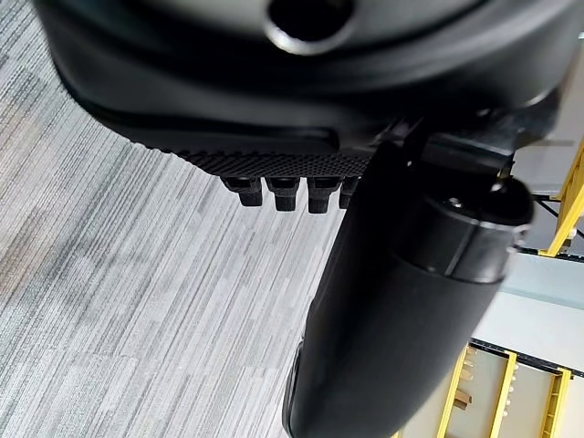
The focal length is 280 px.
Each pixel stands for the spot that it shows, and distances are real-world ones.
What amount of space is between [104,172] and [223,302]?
20.41 inches

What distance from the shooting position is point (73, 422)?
0.617 m

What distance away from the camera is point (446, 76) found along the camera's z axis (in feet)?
0.148

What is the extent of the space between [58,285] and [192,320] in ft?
1.177

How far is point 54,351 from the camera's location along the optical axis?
56.6 cm

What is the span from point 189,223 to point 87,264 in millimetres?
243

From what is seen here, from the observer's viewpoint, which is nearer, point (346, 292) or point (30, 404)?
point (346, 292)

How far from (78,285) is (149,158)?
31.2 centimetres

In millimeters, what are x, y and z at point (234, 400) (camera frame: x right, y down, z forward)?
(-274, 657, 1087)

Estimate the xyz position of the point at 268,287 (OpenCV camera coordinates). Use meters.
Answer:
(-0.148, 0.228, 1.120)

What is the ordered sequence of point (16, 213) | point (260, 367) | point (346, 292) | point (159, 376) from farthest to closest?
point (260, 367)
point (159, 376)
point (16, 213)
point (346, 292)

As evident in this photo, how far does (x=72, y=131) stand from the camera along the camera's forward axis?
52.7 centimetres

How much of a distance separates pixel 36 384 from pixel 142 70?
793 mm

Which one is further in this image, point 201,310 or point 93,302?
point 201,310

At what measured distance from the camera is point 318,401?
83mm

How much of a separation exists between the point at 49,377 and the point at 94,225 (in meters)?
0.324

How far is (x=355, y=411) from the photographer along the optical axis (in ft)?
0.249

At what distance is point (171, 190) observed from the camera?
70.0cm

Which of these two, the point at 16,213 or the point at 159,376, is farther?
the point at 159,376

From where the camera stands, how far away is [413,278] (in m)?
0.056

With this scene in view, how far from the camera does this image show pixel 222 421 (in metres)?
1.050

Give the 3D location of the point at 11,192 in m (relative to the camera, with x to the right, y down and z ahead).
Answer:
(-0.512, -0.070, 0.476)

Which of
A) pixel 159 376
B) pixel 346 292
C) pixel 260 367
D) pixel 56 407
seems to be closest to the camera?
pixel 346 292
